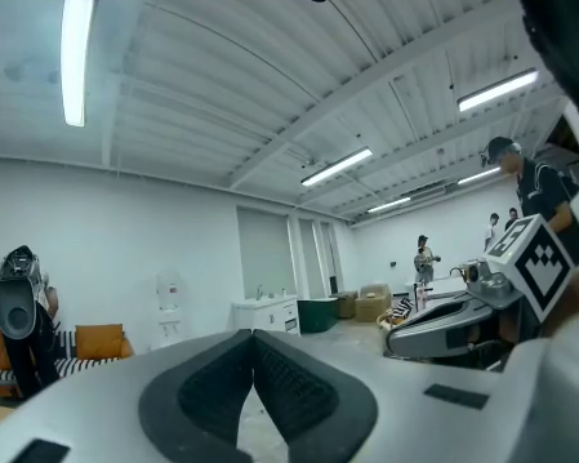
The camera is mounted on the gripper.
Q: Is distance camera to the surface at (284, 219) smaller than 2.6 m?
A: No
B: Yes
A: A
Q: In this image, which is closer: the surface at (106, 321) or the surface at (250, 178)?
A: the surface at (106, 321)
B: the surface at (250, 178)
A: A
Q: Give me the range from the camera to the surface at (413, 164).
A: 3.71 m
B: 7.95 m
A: A
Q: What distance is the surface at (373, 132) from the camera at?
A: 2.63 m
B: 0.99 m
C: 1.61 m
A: A
